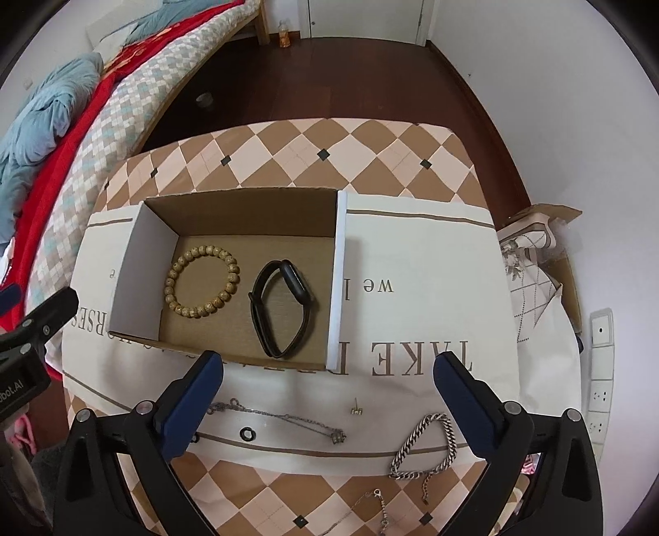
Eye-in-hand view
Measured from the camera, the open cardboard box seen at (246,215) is 20.3 centimeters away.
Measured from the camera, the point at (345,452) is 17.8 centimeters away.
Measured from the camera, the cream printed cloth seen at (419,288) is 21.8 centimeters away.
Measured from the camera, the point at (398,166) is 25.9 centimeters away.
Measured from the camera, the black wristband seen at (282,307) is 21.2 centimeters away.
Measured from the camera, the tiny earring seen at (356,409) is 18.9 centimeters away.
